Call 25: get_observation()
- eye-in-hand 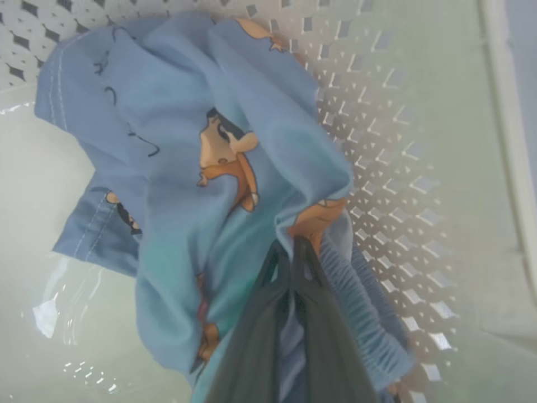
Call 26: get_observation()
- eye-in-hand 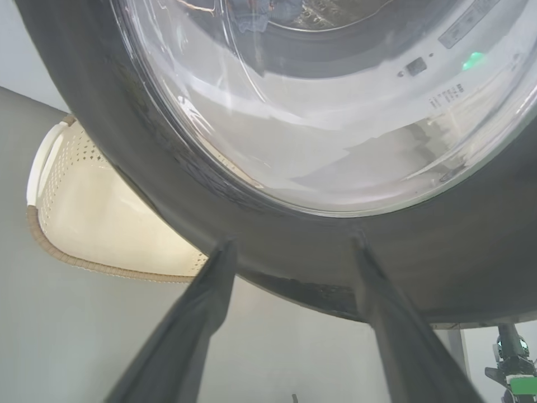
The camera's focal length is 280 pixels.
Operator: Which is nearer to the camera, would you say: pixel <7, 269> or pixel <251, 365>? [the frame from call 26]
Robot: Pixel <7, 269> is the nearer one.
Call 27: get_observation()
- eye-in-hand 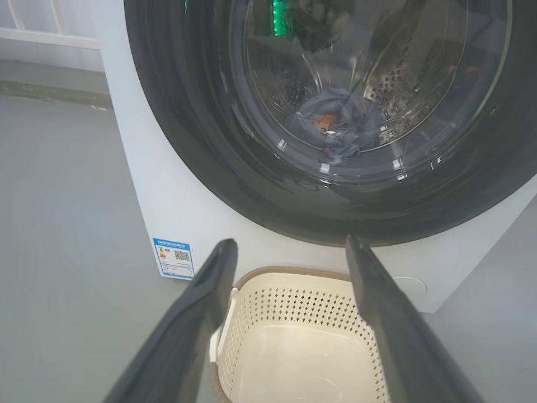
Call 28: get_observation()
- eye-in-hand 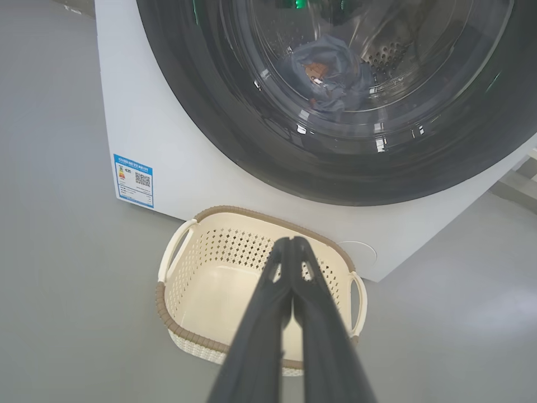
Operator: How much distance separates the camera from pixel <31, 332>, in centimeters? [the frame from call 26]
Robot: Maybe 40.0 cm.
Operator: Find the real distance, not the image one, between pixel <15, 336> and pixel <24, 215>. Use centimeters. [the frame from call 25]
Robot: Roughly 8.5 cm.
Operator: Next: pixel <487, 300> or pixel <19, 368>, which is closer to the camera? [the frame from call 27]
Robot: Pixel <19, 368> is closer to the camera.
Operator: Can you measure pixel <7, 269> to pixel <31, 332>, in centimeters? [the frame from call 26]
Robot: 9.5 cm
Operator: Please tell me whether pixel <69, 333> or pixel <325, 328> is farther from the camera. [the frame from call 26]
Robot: Pixel <325, 328>, by depth.
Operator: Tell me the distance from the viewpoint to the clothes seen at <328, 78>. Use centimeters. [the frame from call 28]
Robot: Roughly 39.6 cm from the viewpoint.
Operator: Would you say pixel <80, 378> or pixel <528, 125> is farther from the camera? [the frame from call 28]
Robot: Pixel <80, 378> is more distant.
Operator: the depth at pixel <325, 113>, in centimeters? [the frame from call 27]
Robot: About 39.7 cm from the camera.
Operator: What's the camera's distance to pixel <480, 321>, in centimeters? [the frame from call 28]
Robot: The camera is 61.7 cm from pixel <480, 321>.
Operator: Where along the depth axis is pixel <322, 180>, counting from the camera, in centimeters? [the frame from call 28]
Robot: The depth is 38.2 cm.
